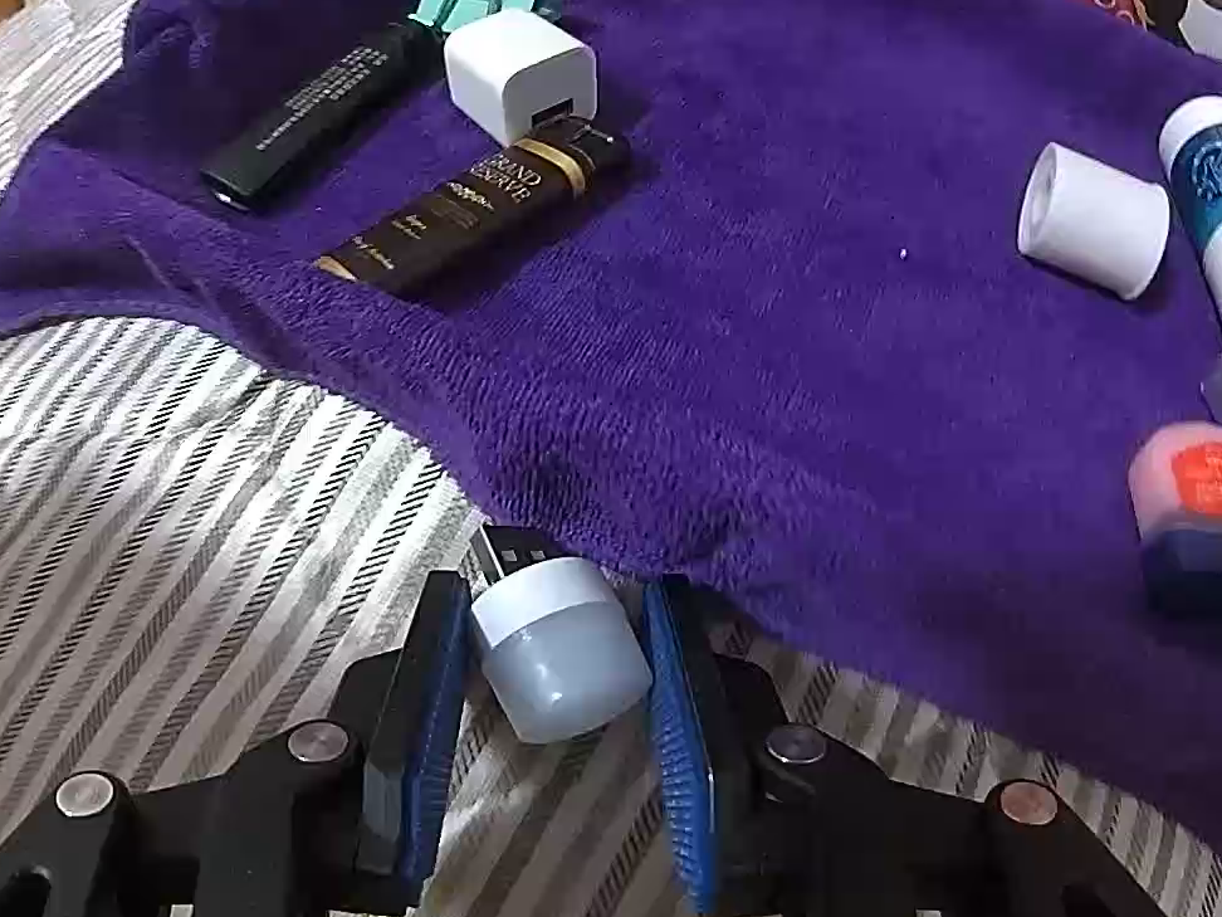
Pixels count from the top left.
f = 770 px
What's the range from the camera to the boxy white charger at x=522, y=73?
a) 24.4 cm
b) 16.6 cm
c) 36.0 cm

b

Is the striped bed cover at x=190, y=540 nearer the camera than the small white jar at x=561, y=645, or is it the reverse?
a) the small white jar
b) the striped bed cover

a

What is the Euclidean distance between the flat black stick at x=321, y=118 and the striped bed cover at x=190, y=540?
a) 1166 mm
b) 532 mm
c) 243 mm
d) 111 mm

d

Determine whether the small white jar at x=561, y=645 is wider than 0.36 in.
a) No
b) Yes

b

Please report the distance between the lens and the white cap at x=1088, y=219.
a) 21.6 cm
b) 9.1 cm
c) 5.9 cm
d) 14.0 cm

d

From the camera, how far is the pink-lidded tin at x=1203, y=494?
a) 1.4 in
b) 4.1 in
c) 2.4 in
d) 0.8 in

b

